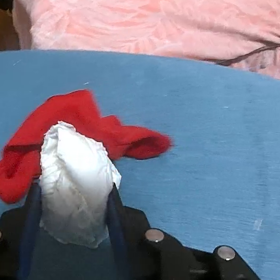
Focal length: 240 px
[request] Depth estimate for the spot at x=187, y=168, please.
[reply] Depth: 19.1 cm.
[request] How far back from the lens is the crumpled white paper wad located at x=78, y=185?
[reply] Its depth is about 10.5 cm.
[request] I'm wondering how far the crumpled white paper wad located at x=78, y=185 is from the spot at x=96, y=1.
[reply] 44.9 cm
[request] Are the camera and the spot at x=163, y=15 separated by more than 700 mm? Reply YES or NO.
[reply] NO
